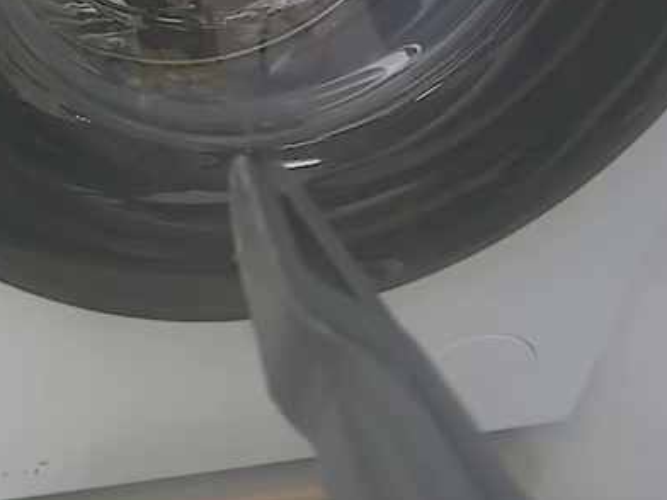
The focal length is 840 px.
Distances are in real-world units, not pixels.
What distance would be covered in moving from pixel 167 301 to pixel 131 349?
91 millimetres

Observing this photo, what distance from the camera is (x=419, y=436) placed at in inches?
2.88

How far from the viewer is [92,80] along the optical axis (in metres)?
0.439

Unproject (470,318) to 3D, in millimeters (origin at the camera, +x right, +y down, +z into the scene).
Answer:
(91, 45, 647)

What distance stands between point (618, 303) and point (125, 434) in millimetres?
367

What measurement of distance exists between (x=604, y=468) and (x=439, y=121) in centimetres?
40.9

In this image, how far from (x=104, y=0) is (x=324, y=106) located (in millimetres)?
138

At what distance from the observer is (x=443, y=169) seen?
1.638ft

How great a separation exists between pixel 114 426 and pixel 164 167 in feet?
0.761

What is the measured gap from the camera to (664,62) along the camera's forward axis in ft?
1.590

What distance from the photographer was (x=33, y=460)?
1.968ft

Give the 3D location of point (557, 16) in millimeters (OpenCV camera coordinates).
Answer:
(114, -123, 470)

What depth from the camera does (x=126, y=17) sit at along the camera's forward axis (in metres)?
0.451

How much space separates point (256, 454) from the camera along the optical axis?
677 mm

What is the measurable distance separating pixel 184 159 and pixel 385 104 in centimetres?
11.4

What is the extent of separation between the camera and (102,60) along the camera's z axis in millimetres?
444

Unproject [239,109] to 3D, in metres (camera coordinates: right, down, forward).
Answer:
(-0.051, -0.080, 0.478)

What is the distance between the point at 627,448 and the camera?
80.5 cm
